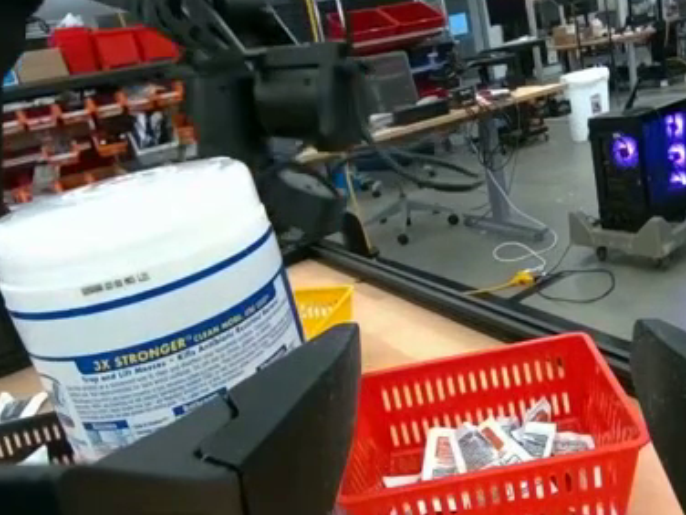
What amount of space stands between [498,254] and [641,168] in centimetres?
77.2

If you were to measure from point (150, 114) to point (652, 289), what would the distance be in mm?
1799

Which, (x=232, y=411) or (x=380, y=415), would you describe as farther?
(x=380, y=415)

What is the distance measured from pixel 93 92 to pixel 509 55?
2.748 metres

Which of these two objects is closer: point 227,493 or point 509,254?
point 227,493

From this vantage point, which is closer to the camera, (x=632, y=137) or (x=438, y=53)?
(x=632, y=137)

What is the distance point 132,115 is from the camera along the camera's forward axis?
192.9 cm

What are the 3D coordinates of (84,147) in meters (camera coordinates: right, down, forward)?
(-0.763, -0.334, 1.897)

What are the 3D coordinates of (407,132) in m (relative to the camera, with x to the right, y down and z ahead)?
(0.252, -0.476, 2.224)

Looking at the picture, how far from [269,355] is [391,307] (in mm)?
399

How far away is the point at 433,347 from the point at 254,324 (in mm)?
316

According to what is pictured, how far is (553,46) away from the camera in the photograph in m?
4.382

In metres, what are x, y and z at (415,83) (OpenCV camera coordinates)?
(0.367, -0.874, 2.916)

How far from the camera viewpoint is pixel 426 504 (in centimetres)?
28.6

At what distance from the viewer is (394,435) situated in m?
0.378

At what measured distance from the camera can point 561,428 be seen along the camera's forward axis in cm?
34.9

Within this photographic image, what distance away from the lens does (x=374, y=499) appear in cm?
28.6

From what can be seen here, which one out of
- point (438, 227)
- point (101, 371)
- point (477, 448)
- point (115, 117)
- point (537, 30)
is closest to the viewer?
point (101, 371)

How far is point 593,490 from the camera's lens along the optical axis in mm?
266

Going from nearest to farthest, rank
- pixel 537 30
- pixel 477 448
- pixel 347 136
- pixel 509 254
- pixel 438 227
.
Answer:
pixel 477 448 → pixel 347 136 → pixel 509 254 → pixel 438 227 → pixel 537 30

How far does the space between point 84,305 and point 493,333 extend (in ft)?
1.190

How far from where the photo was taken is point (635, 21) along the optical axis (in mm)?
4338

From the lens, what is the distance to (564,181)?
3365 mm
